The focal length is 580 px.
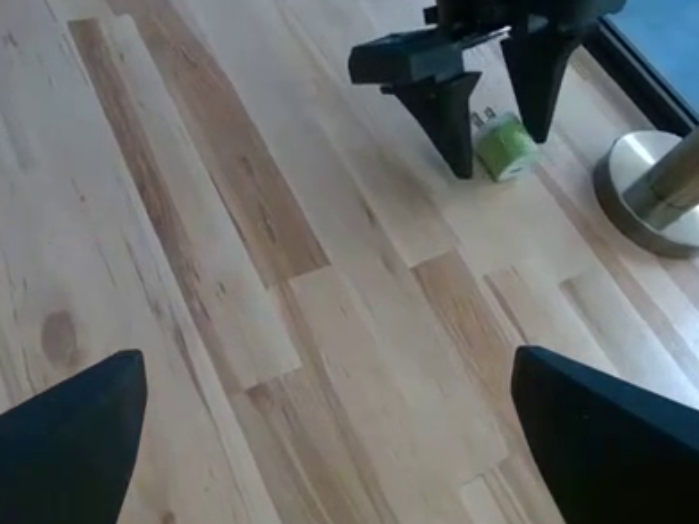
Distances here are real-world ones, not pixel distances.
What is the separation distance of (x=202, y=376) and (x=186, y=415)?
0.021 metres

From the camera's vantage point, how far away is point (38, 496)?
64 millimetres

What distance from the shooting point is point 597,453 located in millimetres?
87

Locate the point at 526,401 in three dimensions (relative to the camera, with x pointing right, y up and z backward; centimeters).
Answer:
(3.1, -2.5, -10.6)

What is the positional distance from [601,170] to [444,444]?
9.79 inches

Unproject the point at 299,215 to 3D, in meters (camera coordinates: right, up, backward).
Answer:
(-0.032, 0.028, -0.355)

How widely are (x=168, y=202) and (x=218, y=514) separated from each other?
6.83 inches

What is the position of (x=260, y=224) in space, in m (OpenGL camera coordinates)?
(-0.054, 0.022, -0.344)

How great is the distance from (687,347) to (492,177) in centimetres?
16.6

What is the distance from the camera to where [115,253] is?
307mm

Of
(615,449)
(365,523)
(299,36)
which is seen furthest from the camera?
(299,36)

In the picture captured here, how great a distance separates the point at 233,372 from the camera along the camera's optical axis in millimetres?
295

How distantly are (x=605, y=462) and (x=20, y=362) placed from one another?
26.5cm

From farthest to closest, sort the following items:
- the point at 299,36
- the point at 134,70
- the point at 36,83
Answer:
1. the point at 299,36
2. the point at 134,70
3. the point at 36,83

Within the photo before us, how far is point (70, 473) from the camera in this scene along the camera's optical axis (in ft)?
0.235

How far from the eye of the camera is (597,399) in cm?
8.7

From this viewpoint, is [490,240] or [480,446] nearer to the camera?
[480,446]

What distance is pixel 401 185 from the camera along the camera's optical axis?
0.392 meters

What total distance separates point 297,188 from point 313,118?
6.2 cm

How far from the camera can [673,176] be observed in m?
0.416

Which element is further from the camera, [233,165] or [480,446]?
[233,165]

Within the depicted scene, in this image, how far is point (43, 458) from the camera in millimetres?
64

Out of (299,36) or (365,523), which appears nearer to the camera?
(365,523)
